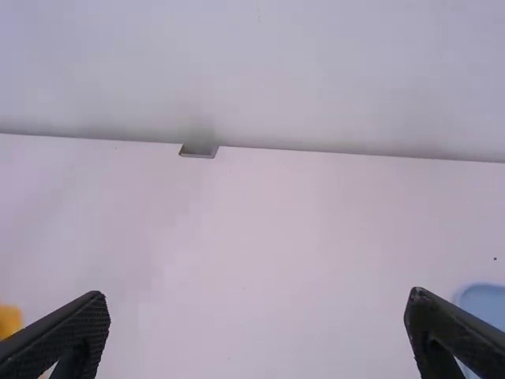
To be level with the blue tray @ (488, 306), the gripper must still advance 16.4 centimetres.
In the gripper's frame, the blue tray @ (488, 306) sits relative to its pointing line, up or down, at 17.1 centimetres down.
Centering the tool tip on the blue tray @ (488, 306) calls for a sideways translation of 24.2 centimetres to the right.
